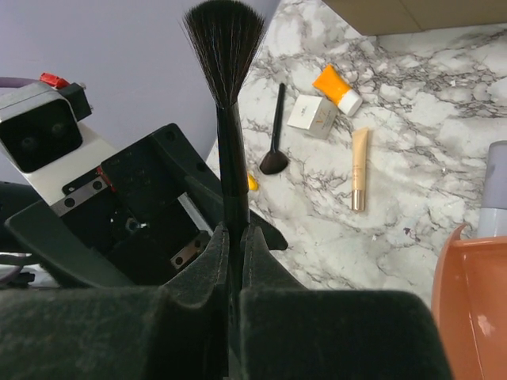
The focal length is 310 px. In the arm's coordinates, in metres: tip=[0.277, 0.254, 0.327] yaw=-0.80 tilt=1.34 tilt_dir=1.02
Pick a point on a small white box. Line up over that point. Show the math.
Small white box: pixel (314, 112)
Going straight down, the gripper lands at: (451, 274)
Offset right in the picture ≈ -0.127 m
Offset up in the picture ≈ 0.258 m
Picture right, in the arm's axes = (cos(yaw), sin(yaw)) = (cos(-0.80), sin(-0.80)) = (0.697, -0.717)
Picture up, in the arm's axes = (-sin(yaw), cos(yaw)) = (0.717, 0.697)
Move = offset right · picture right + offset up · picture up = -0.127 · (0.697, -0.717) + 0.258 · (0.717, 0.697) = (0.096, 0.271) m
Target = tip + move = (0.277, 0.254) + (0.096, 0.271) = (0.373, 0.525) m
Length of the move = √(0.096² + 0.271²) = 0.288 m
Lined up already (within 0.02 m)? 0.288 ≥ 0.02, so no
